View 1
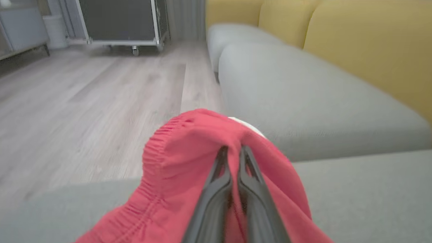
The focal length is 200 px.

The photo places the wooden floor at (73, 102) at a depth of 1.35 m.
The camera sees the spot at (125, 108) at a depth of 1.29 m.
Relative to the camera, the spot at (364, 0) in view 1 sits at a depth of 0.95 m.
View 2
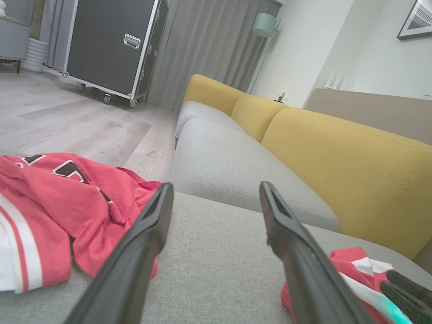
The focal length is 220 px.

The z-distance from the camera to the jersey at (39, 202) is 0.20 m.
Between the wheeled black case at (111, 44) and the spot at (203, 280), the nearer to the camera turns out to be the spot at (203, 280).
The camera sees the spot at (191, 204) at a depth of 0.39 m.
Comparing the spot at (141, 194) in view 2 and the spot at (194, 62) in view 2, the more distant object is the spot at (194, 62) in view 2.
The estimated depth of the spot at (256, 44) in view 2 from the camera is 3.42 m.
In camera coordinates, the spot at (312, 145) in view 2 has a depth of 1.12 m.
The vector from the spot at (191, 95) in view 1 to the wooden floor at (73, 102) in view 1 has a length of 0.74 m.
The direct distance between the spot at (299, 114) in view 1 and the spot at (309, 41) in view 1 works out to 1.05 m.
